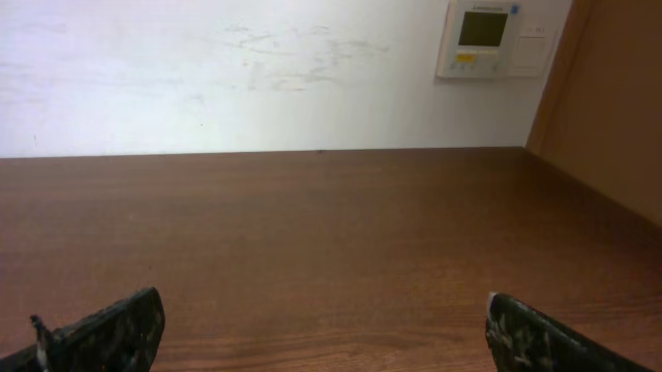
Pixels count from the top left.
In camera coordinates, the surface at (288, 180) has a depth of 53.3cm.
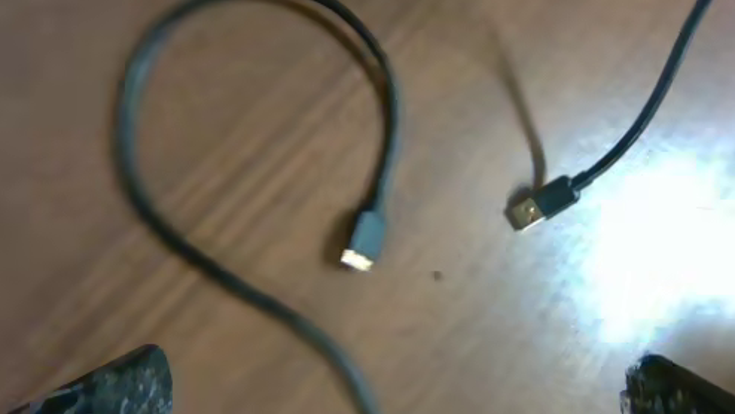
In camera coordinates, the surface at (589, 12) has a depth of 26.8cm.
